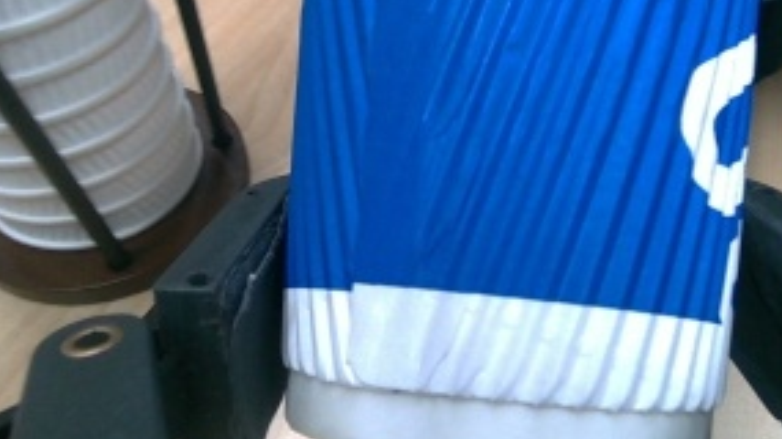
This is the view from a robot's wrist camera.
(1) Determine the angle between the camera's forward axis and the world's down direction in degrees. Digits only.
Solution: 36
